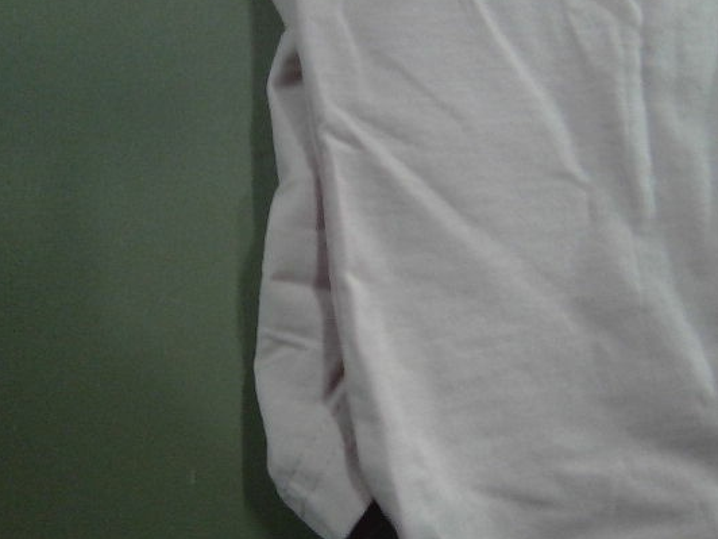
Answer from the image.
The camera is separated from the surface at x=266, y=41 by 179 mm.
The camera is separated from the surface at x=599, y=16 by 181 mm.
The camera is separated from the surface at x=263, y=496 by 162 mm.
